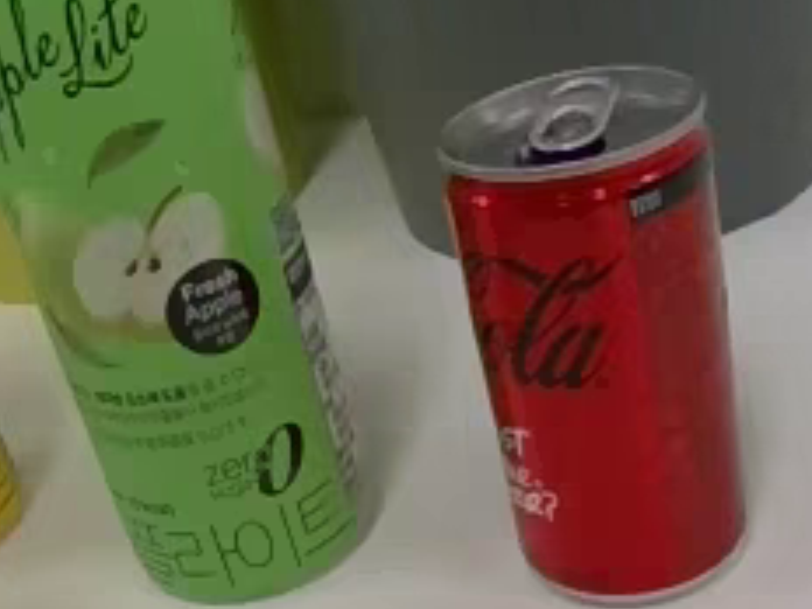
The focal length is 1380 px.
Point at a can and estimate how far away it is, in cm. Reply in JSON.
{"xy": [586, 246], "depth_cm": 25.3}
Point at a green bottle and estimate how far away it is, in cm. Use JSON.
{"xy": [85, 12], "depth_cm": 26.1}
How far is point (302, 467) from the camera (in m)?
0.323
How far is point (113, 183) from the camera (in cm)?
27.8
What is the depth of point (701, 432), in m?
0.282
